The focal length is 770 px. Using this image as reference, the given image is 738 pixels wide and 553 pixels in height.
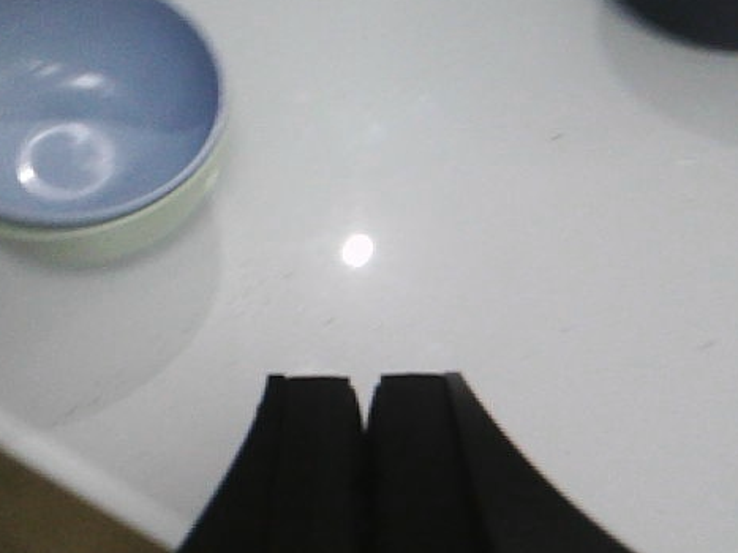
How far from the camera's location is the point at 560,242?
382 mm

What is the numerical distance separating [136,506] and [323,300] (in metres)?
0.117

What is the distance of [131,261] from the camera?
0.374 metres

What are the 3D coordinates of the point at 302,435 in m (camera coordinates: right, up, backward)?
(-0.008, -0.019, -0.095)

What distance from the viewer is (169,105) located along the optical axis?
0.388m

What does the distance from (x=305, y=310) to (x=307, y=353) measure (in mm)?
22

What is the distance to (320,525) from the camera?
0.082 meters

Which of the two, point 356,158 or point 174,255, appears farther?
point 356,158

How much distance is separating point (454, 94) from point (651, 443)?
0.701ft

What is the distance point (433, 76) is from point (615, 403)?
211mm

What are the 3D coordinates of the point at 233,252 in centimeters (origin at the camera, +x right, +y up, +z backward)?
(-6.6, 1.2, -37.7)

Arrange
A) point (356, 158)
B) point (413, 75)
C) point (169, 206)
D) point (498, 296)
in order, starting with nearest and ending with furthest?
point (169, 206), point (498, 296), point (356, 158), point (413, 75)

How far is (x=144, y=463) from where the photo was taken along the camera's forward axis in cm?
32.2

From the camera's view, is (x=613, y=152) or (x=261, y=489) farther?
(x=613, y=152)

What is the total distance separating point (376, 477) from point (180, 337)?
0.273 m

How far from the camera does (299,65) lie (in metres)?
0.448

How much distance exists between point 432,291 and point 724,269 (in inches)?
5.55

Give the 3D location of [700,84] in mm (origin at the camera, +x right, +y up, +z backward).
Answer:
(190, 110, -441)

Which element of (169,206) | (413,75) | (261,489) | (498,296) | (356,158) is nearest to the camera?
(261,489)

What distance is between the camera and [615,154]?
41.3 cm

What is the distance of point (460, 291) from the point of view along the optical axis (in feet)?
1.202

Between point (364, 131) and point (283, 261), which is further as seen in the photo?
point (364, 131)

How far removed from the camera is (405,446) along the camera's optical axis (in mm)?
98
